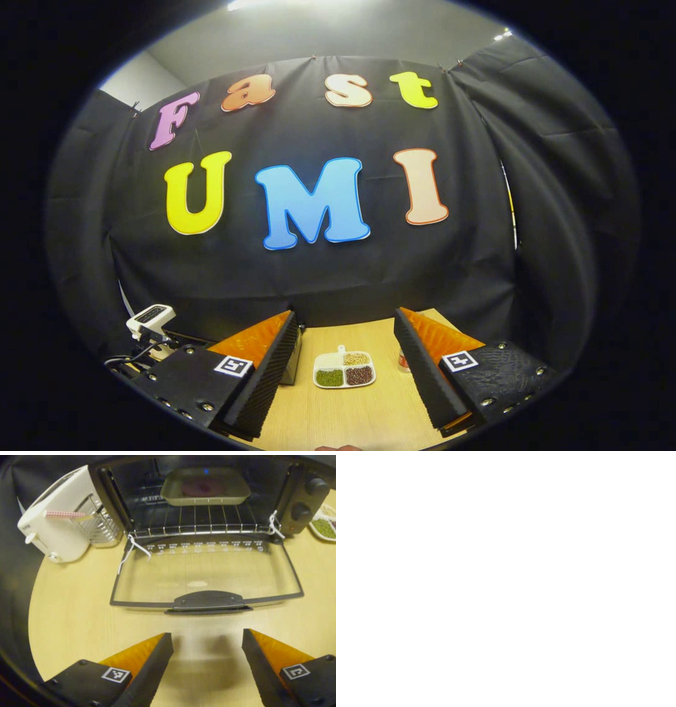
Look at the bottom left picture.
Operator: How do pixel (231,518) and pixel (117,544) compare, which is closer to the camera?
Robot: pixel (231,518)
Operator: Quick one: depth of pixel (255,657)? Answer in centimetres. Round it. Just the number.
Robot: 10
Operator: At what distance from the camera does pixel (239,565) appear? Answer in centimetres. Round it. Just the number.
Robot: 24
